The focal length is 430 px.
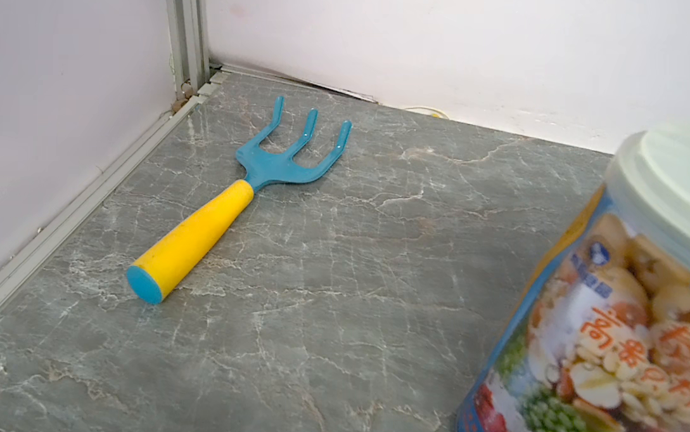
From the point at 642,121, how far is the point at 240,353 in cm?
41.4

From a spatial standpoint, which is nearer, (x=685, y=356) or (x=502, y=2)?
(x=685, y=356)

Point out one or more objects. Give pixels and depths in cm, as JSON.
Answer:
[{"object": "blue rake", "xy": [232, 200], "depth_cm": 27.9}, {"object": "pale-lidded can", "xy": [661, 353], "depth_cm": 12.1}]

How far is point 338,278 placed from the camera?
10.51 inches

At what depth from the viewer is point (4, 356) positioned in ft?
0.636

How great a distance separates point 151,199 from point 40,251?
0.078 metres

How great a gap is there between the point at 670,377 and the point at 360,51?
0.383m

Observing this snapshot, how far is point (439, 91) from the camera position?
17.69 inches

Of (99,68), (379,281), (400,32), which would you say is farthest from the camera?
(400,32)

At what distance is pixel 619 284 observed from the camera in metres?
0.122

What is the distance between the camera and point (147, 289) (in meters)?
0.222

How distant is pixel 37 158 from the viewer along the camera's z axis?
0.299 meters

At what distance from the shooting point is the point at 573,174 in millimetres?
389

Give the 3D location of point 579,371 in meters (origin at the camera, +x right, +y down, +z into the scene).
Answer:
(0.068, 0.044, 0.137)

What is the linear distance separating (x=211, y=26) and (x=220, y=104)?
11.7 centimetres

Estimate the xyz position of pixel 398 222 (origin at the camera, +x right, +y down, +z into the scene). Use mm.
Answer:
(36, 4, 314)

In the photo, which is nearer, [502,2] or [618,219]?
[618,219]

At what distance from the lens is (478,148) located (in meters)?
0.399
